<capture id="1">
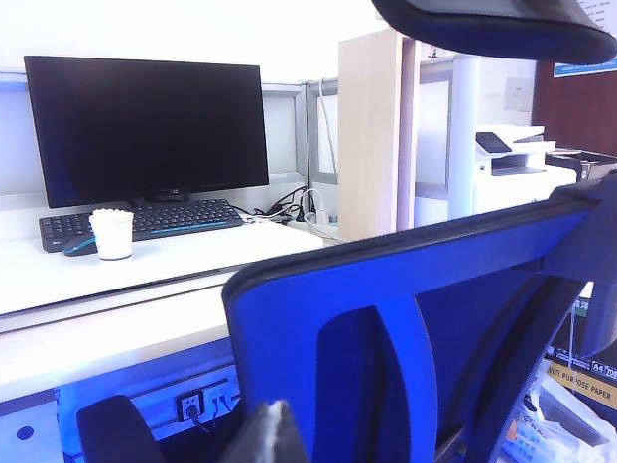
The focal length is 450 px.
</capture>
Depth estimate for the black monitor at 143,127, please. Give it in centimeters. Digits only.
116
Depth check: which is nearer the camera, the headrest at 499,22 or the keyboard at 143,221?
headrest
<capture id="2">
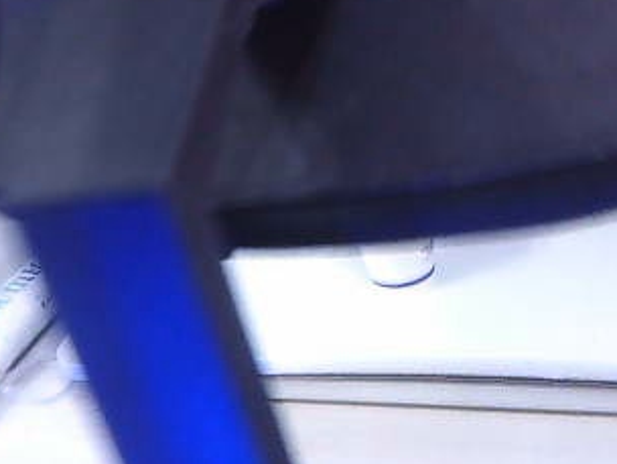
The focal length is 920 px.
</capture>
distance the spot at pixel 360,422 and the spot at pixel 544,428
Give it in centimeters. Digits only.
15
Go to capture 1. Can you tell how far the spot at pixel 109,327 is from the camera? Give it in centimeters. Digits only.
75
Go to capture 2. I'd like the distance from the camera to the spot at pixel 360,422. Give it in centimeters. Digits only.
78
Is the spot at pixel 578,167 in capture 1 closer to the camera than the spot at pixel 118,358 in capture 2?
nope
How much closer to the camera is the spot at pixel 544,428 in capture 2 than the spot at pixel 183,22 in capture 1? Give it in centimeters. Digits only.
59
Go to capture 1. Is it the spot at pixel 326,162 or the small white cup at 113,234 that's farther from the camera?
spot at pixel 326,162
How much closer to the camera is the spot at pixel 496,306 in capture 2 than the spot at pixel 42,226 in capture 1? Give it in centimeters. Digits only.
30
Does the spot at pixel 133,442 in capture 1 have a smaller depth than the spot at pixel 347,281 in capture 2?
yep
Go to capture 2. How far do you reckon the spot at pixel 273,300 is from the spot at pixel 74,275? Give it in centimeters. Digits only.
74
